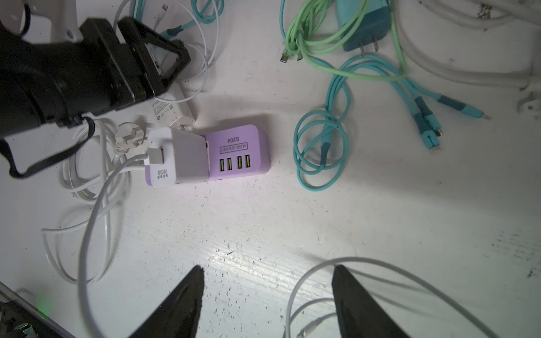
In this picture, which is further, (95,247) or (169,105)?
(95,247)

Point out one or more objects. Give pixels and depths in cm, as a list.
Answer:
- purple power strip (237, 152): 20.6 cm
- white charger (181, 155): 17.6 cm
- loose white lead (365, 260): 18.8 cm

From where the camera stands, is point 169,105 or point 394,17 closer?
point 394,17

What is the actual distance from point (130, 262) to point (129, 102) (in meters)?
0.228

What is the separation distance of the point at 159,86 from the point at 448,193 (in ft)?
0.962

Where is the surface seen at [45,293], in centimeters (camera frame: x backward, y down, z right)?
(-34.2, 21.5, -40.6)

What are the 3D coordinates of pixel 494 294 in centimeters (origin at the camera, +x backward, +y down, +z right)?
(-15.7, 10.0, 18.7)

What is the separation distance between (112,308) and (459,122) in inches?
19.39

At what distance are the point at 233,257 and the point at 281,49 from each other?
244 millimetres

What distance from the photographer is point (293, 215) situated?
21.3 centimetres

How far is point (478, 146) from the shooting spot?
16.6 centimetres

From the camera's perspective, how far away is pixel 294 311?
20.7cm

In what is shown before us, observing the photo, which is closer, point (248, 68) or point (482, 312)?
point (482, 312)

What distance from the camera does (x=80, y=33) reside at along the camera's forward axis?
0.590ft

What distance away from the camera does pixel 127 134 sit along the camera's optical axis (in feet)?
0.969

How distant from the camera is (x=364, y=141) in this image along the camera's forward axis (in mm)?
195

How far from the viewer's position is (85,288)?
30.8cm

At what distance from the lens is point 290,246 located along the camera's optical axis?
8.34 inches
